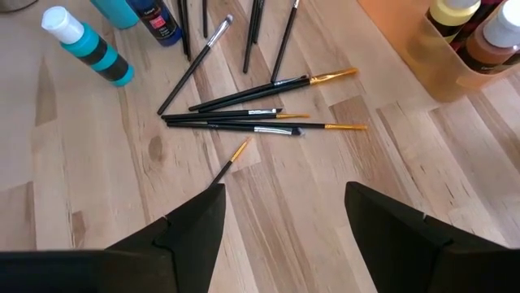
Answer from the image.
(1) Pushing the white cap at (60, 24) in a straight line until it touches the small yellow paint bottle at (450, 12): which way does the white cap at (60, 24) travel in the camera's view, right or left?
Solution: Right
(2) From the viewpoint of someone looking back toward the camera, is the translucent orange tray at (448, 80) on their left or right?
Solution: Left
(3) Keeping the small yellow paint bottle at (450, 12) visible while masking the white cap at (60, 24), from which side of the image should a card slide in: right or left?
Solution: Left
